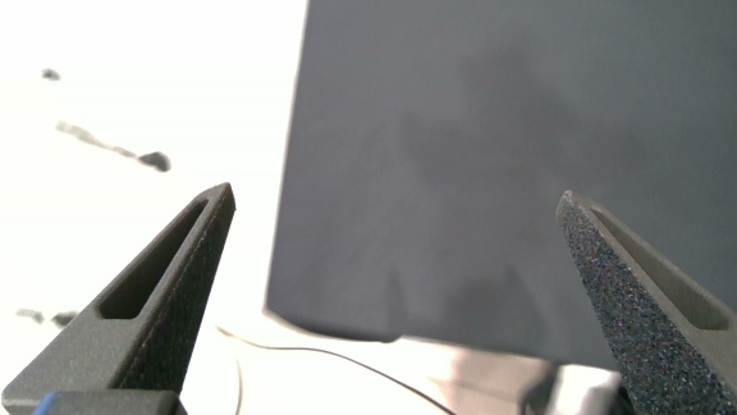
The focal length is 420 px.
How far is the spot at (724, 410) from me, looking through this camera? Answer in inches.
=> Around 2.6 in
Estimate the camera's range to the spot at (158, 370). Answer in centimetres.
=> Around 7.5 cm
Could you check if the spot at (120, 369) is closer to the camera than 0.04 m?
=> No
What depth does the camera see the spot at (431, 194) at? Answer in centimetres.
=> Around 38.5 cm
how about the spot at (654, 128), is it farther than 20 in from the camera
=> No
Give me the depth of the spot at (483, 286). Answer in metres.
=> Around 0.365 m
